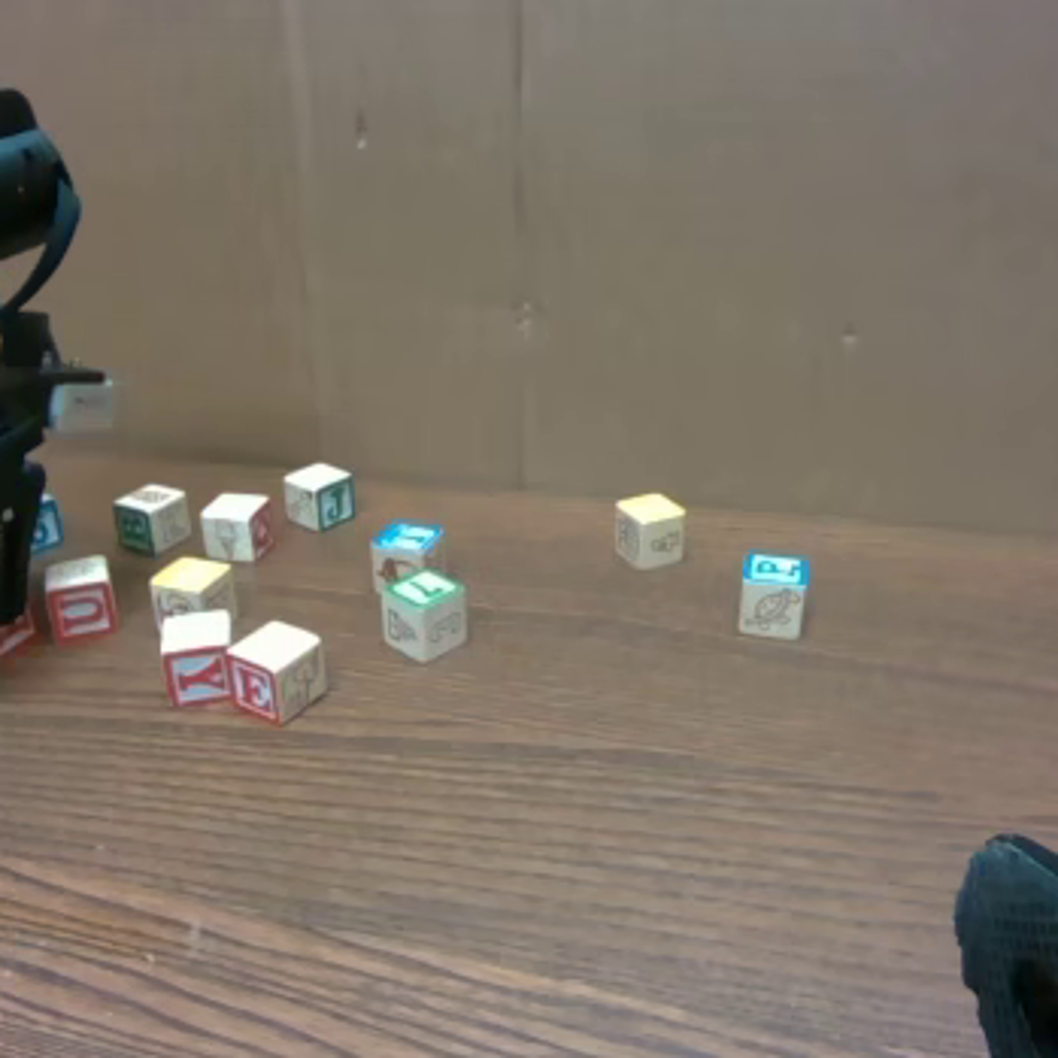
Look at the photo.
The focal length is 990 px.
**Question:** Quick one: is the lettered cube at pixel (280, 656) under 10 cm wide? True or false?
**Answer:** true

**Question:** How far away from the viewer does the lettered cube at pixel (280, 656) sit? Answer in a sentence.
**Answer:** That's 42.1 cm.

